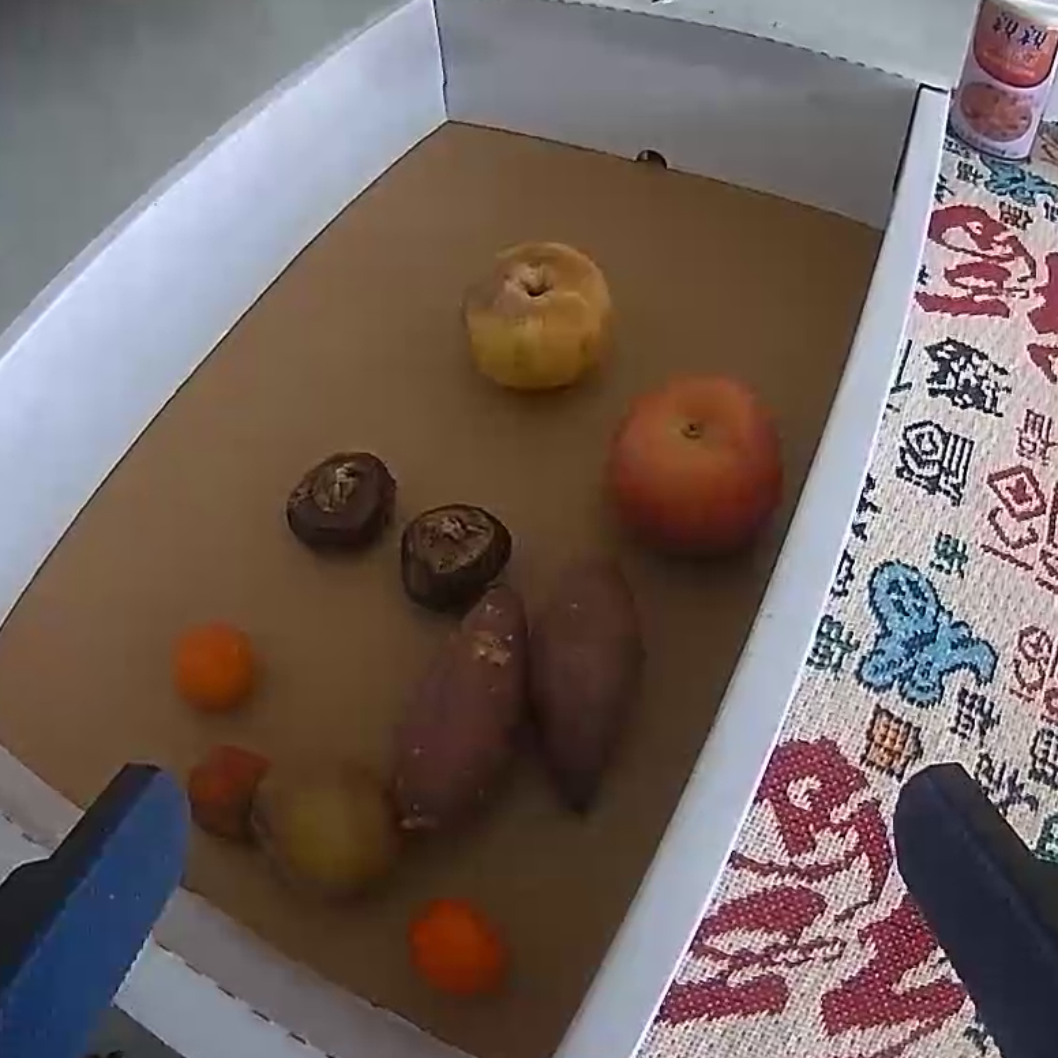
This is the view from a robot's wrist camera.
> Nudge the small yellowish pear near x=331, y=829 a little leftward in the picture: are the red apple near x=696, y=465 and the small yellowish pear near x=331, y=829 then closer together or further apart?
further apart
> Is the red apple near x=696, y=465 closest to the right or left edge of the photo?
right
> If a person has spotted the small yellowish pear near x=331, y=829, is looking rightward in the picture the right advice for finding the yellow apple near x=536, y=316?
yes
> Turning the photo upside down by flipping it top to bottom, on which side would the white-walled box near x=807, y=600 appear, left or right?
right
